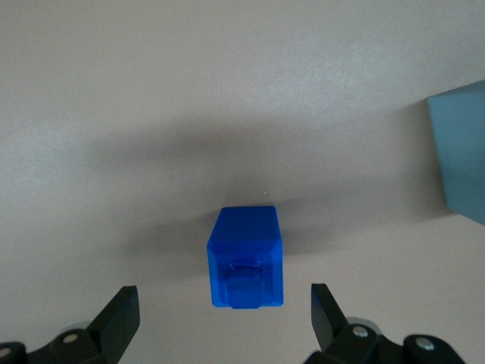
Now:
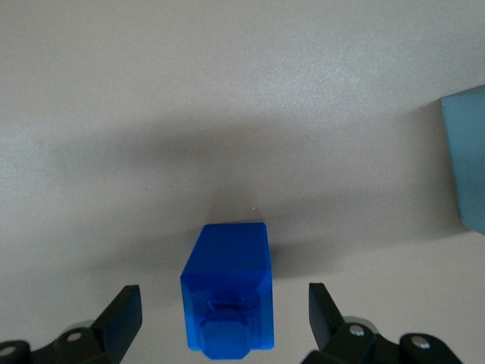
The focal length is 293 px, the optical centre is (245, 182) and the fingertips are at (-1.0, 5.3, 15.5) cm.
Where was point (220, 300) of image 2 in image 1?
[239, 263]
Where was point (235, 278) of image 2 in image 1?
[252, 245]
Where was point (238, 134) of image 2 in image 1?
[252, 129]
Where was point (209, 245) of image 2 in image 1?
[228, 222]
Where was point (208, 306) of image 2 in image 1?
[229, 267]
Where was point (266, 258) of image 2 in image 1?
[277, 231]
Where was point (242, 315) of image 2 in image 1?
[258, 273]
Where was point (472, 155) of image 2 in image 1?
[452, 148]
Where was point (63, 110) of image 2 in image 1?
[101, 108]
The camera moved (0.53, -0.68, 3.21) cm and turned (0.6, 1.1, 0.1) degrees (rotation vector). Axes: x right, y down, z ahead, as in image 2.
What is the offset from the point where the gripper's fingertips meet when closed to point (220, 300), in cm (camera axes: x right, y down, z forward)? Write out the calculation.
Same point in image 1: (239, 263)
Lens distortion: small
Corrected for the turn = (239, 263) rotated by (-0.6, -1.1, -0.1) degrees = (233, 266)
Parallax in y = 266 − 300 = -34 px
Pixels from centre = 266 − 182 = 84 px
Depth = (focal length × move down − pixels from centre × move ahead) ÷ parallax = (293 × (-0.68) − 84 × 3.21) ÷ (-34) = (-199.24 − 269.64) ÷ (-34) = -468.88 ÷ (-34) = 13.8 cm
Right of the camera = (x − centre x) × depth ÷ focal length = (220 − 245) × 13.8 ÷ 293 = -1.2 cm
Down from the camera = (y − centre y) × depth ÷ focal length = (300 − 182) × 13.8 ÷ 293 = 5.6 cm
From the fingertips = (right, down, depth) − fingertips = (-1.2, 5.6, 13.8) − (-1.0, 5.3, 15.5) = (-0.2, 0.3, -1.7) cm
Between the fingers? yes
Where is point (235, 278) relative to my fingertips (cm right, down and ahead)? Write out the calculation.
Same point in image 1: (252, 245)
Lens distortion: small
Corrected for the turn = (252, 245) rotated by (-0.6, -1.1, -0.1) degrees = (246, 248)
Parallax in y = 248 − 278 = -30 px
Pixels from centre = 248 − 182 = 66 px
Depth = (focal length × move down − pixels from centre × move ahead) ÷ parallax = (293 × (-0.68) − 66 × 3.21) ÷ (-30) = (-199.24 − 211.86) ÷ (-30) = -411.1 ÷ (-30) = 13.7 cm
Right of the camera = (x − centre x) × depth ÷ focal length = (235 − 245) × 13.7 ÷ 293 = -0.5 cm
Down from the camera = (y − centre y) × depth ÷ focal length = (278 − 182) × 13.7 ÷ 293 = 4.5 cm
From the fingertips = (right, down, depth) − fingertips = (-0.5, 4.5, 13.7) − (-1.0, 5.3, 15.5) = (0.5, -0.8, -1.8) cm
Between the fingers? maybe
